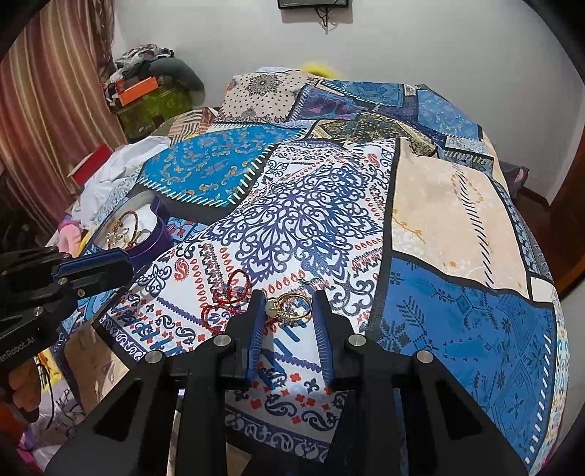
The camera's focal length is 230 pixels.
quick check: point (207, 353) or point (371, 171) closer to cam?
point (207, 353)
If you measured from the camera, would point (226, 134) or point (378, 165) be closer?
point (378, 165)
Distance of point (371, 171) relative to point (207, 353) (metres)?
0.194
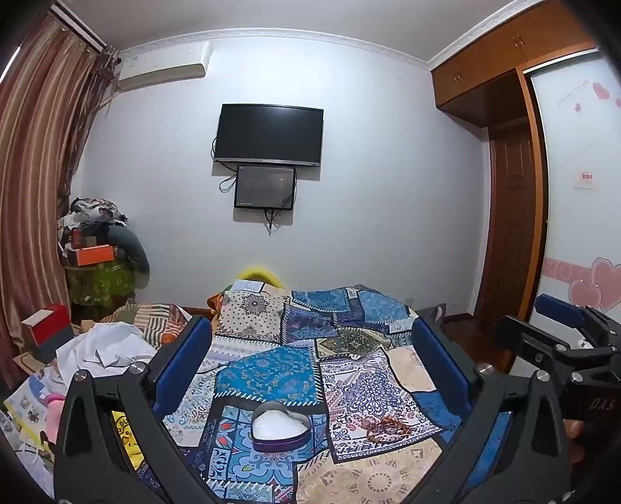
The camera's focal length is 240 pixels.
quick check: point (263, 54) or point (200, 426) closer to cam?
point (200, 426)
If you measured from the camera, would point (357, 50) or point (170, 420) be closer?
point (170, 420)
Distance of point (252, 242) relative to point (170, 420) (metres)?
1.395
